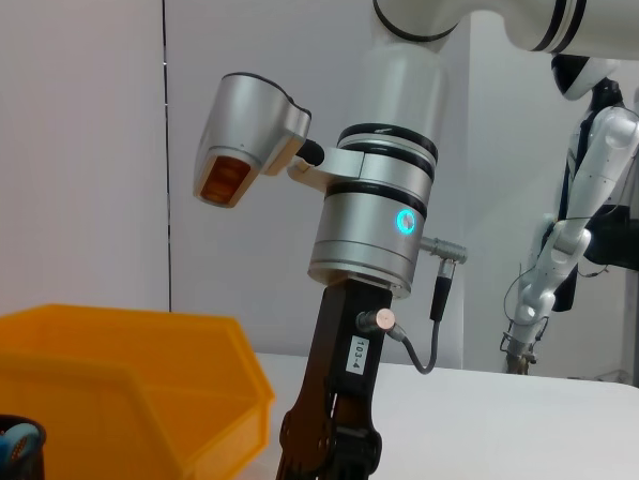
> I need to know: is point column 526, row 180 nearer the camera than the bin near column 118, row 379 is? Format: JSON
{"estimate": false}
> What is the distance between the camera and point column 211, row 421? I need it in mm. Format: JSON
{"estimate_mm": 508}
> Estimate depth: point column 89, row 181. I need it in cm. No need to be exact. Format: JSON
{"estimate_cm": 73}
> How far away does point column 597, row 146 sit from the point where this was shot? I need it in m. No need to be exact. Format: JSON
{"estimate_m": 1.80}
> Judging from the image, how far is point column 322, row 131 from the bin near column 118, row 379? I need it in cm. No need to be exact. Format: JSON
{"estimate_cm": 53}
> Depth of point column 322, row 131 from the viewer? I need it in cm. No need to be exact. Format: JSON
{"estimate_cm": 85}
